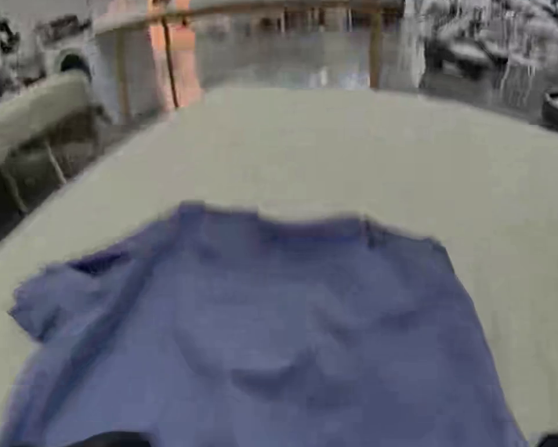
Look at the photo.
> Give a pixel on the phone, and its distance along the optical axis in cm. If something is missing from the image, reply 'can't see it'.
can't see it
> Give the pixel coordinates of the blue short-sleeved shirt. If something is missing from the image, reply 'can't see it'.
(299, 407)
